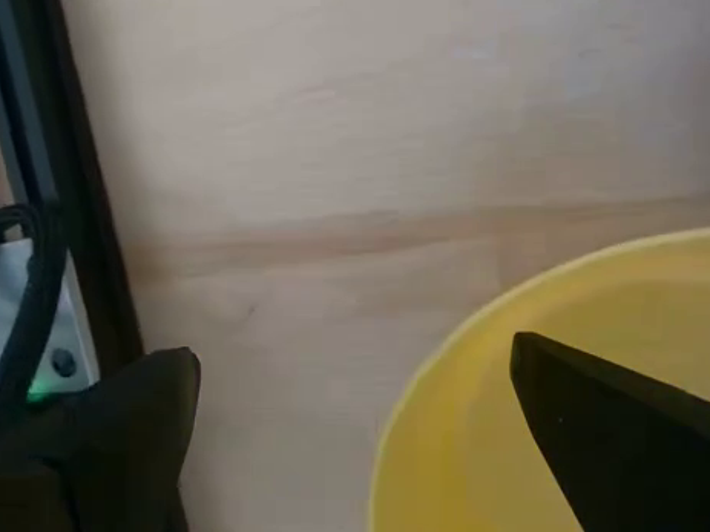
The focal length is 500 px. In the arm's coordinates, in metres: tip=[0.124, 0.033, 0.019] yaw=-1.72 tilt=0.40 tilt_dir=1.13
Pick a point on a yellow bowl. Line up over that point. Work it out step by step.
Yellow bowl: at (670, 304)
Spot straight below the gripper: (391, 299)
Offset right in the image ≈ 0.069 m
Offset up in the image ≈ 0.007 m
Image right, in the arm's axes = (cos(yaw), sin(yaw)) = (cos(-1.72), sin(-1.72)) = (-0.149, -0.989)
Image up, in the arm's axes = (-sin(yaw), cos(yaw)) = (0.989, -0.149)
Move = offset right × image right + offset up × image up = 0.069 × (-0.149, -0.989) + 0.007 × (0.989, -0.149) = (-0.003, -0.069) m
New position = tip + move = (0.124, 0.033) + (-0.003, -0.069) = (0.121, -0.036) m
Length of the move = √((-0.003)² + (-0.069)²) = 0.069 m
Lined up before the move (within 0.02 m)? 0.069 ≥ 0.02, so no
